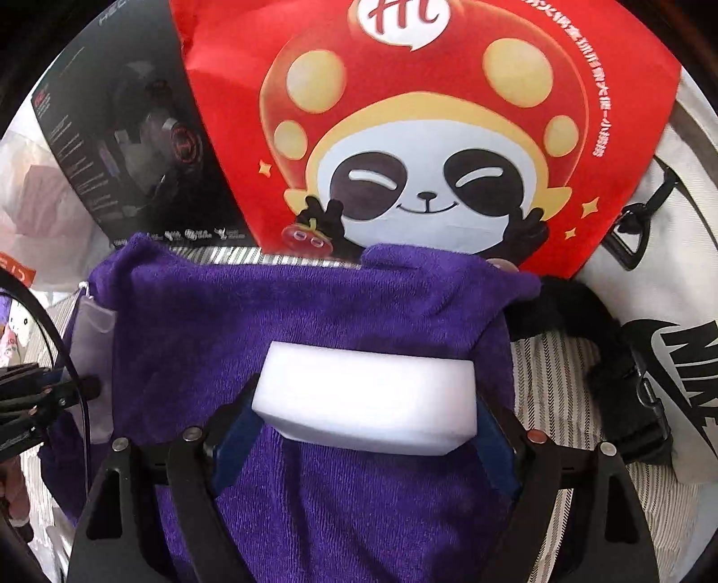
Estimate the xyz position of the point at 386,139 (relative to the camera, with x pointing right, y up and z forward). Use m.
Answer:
(0.009, 0.070, 0.101)

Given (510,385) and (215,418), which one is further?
(510,385)

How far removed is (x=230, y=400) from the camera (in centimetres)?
13.8

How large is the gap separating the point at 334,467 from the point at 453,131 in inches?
6.38

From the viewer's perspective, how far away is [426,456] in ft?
0.39

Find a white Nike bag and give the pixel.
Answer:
(664,323)

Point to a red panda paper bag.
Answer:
[426,135]

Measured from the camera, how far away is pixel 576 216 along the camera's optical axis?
10.9cm

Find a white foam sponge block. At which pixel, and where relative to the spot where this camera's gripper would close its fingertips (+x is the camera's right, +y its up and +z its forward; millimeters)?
(366, 399), offset (-1, 5, -41)

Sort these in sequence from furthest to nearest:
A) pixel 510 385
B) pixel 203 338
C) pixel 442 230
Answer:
pixel 203 338
pixel 442 230
pixel 510 385

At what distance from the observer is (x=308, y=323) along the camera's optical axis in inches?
5.98

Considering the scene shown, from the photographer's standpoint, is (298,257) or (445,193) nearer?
(445,193)

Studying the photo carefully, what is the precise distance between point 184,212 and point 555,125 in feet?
0.77

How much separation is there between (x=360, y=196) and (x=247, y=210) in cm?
7.8

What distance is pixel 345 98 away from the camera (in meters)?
0.09

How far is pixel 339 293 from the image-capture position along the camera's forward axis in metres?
0.14

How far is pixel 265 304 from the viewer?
0.498 feet

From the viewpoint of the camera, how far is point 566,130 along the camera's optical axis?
74 millimetres

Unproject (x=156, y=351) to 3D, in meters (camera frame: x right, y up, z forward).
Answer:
(-0.147, -0.033, 0.151)

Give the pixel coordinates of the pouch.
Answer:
[92,341]
